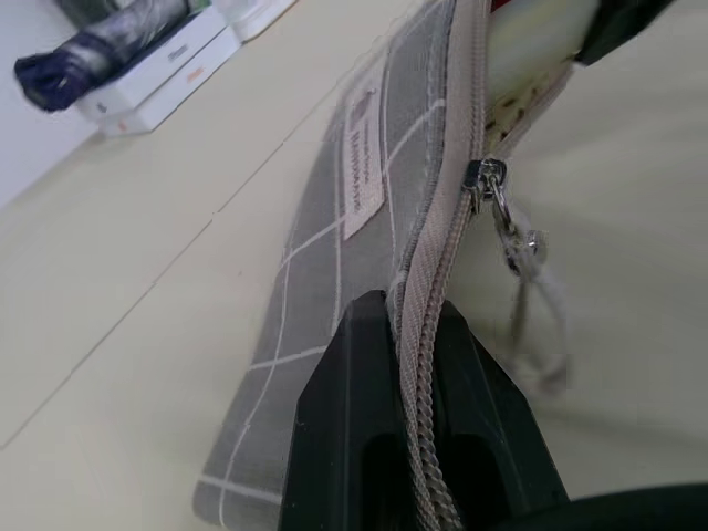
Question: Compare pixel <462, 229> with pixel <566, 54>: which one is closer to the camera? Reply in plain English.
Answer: Between pixel <566, 54> and pixel <462, 229>, the nearer to the camera turns out to be pixel <462, 229>.

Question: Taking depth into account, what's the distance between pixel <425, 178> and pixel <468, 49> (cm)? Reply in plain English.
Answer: The vector from pixel <425, 178> to pixel <468, 49> has a length of 3.3 cm.

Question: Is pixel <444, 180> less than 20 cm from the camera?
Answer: yes

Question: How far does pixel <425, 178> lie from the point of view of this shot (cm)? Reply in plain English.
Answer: From where the picture was taken, pixel <425, 178> is about 9.2 cm away.

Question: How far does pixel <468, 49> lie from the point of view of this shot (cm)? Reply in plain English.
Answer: In camera coordinates, pixel <468, 49> has a depth of 9.8 cm.

